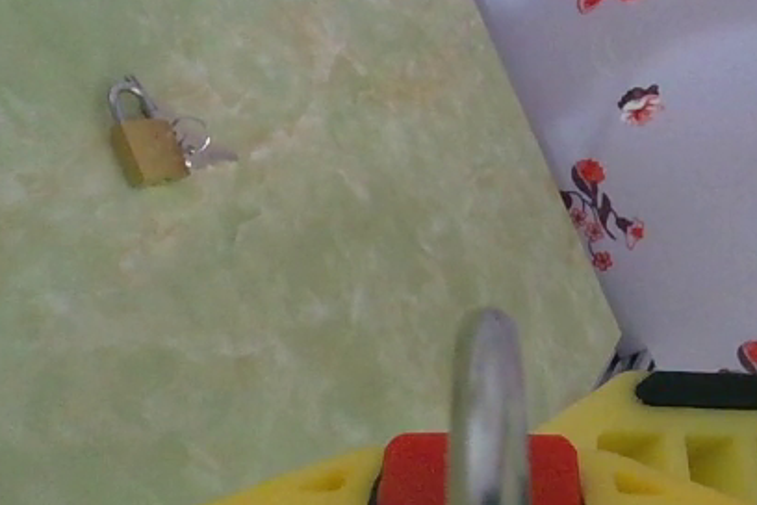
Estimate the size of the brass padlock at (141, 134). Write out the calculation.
Real size ≈ 4.4 cm
Endpoints: (118, 84), (163, 182)
Size in the image = √((163 − 118)² + (182 − 84)²) = 108 px
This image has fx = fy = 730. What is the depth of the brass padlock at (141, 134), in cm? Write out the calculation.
Distance from the camera = focal length × real size ÷ size in the image = 730 × 4.4 ÷ 108 = 29.7 cm
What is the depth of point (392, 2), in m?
0.543
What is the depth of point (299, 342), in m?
0.325
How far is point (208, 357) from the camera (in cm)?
28.0
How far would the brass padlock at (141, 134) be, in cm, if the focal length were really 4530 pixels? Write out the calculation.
Distance from the camera = focal length × real size ÷ size in the image = 4530 × 4.4 ÷ 108 = 184.6 cm
